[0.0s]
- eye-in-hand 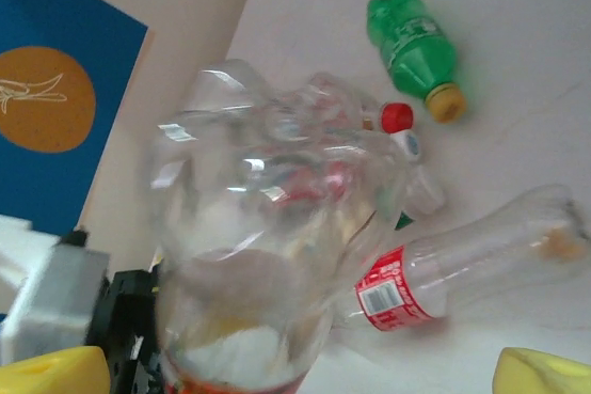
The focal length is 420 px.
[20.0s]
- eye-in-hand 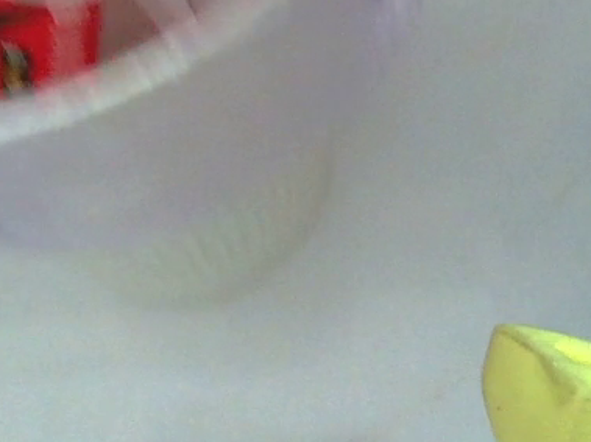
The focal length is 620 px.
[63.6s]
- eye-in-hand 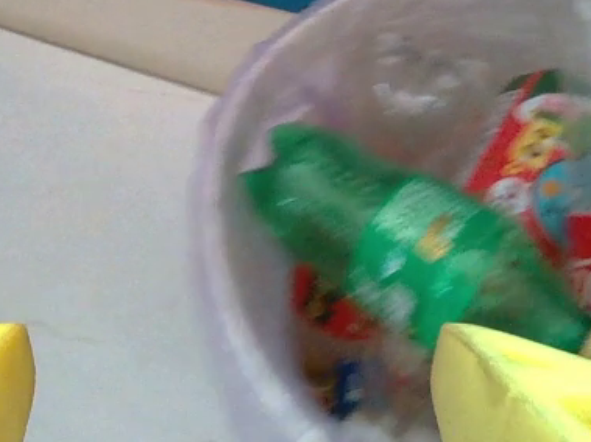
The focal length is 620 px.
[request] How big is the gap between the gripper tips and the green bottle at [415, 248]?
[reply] 14.1 centimeters
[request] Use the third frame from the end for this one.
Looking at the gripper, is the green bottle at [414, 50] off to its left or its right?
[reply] right
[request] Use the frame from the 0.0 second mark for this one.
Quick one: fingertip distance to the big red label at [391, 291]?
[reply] 23.2 centimeters
